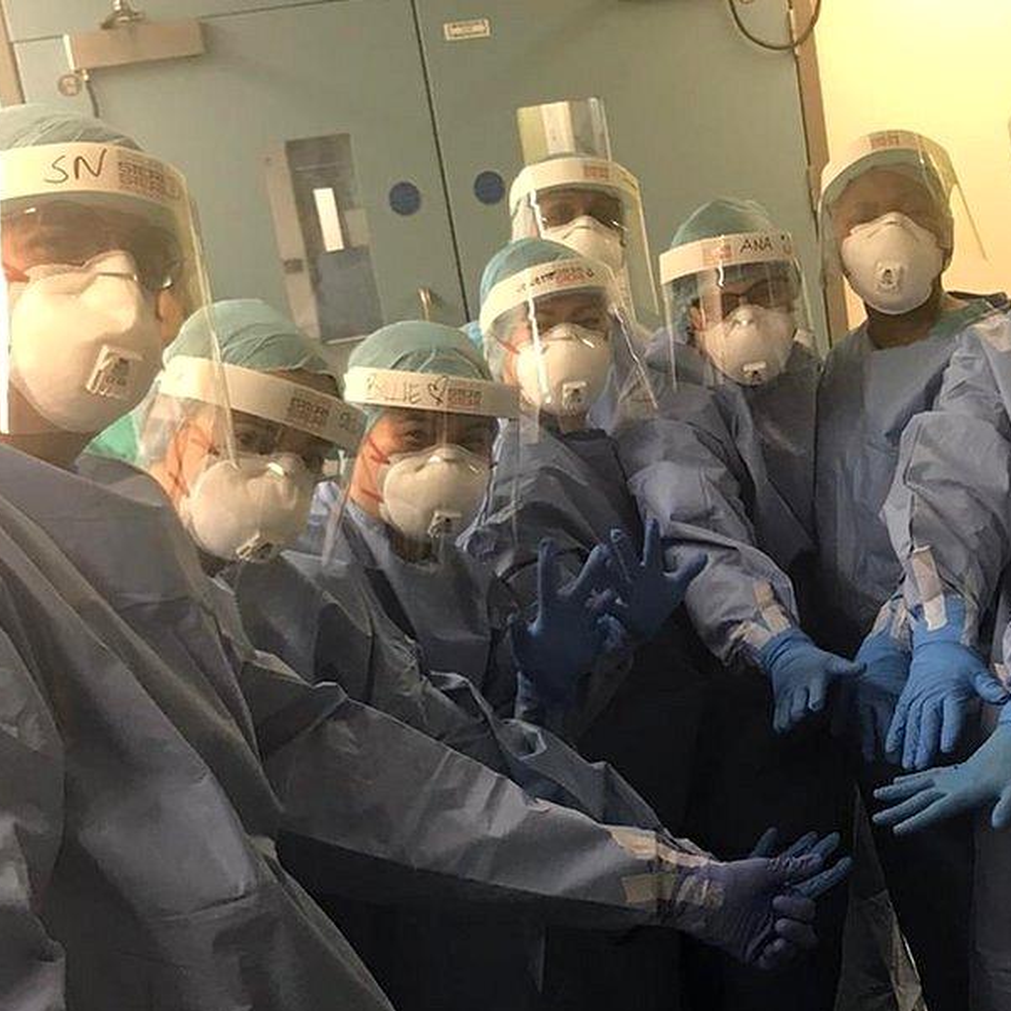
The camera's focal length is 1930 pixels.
### Estimate how far from the lens the white n95 respirator mask at x=83, y=341 is. Roughly is fine.
5 feet

### More than 0.2 feet wide: is that true of the white n95 respirator mask at x=83, y=341? Write 1 for yes and 0 for no.
1

